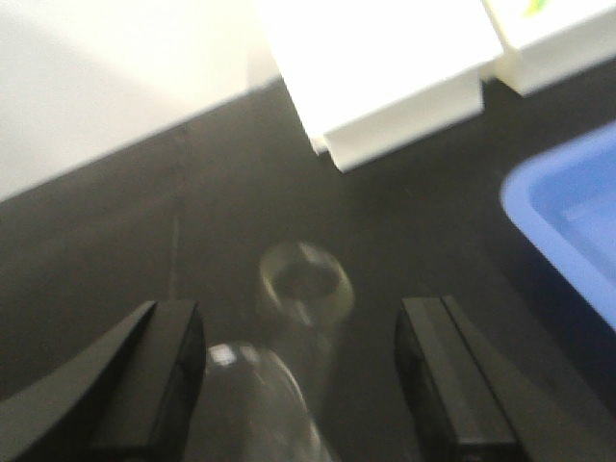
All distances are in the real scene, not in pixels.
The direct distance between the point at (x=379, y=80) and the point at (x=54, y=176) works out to 0.493 m.
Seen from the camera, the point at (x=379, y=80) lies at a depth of 0.361 m.
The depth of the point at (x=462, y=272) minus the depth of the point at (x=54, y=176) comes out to -0.376 m.
